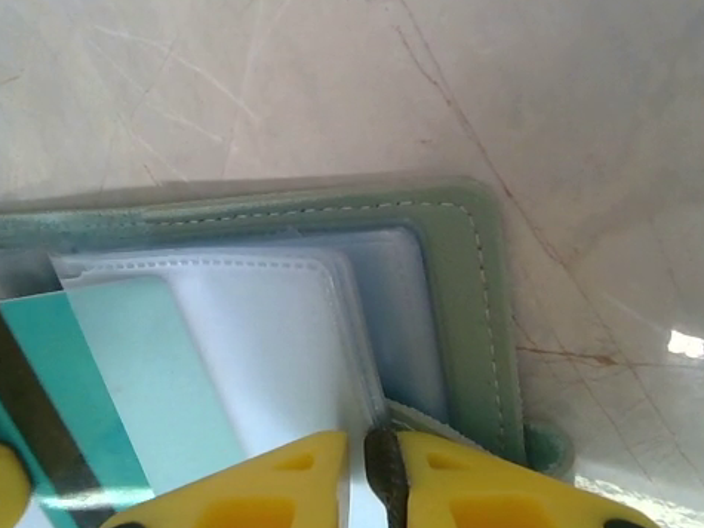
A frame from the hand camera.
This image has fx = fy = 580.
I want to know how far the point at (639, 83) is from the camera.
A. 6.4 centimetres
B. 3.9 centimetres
A
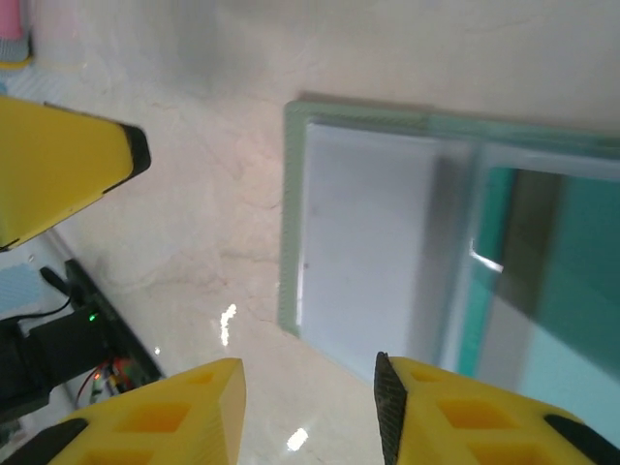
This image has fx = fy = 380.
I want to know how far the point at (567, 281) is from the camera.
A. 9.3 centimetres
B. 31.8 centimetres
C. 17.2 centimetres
A
